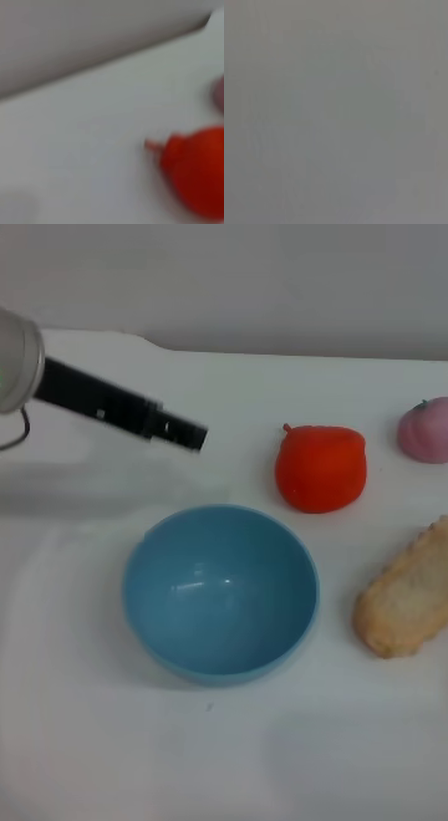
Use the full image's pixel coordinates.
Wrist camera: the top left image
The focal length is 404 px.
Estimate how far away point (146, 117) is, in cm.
41.5
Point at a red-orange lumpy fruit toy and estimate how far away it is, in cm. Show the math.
Location: (216, 171)
Endpoints: (200, 130), (218, 221)
Apparent size = √((218 − 200)² + (221 − 130)²) = 93 px
True size ≈ 7.5 cm
Distance = focal length × true size ÷ apparent size = 404 × 7.5 ÷ 93 = 32.6 cm
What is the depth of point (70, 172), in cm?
35.4
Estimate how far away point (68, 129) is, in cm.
38.3
